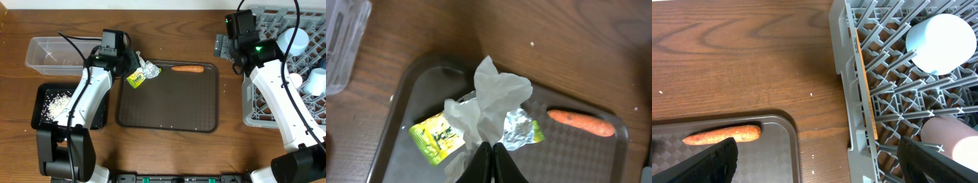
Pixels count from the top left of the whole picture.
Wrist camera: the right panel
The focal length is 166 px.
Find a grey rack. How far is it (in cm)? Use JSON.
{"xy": [852, 96], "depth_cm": 28.1}
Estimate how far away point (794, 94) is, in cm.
34.1
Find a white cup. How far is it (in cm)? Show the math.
Pixel: (940, 43)
Edge pixels: (928, 18), (954, 68)
Size in the image = √((954 - 928)² + (68 - 18)²) = 56 px
Physical size ≈ 10.3 cm
Depth = focal length × physical size / size in the image = 166 × 10.3 / 56 = 30.5 cm
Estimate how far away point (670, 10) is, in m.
0.36
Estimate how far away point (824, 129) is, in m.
0.33
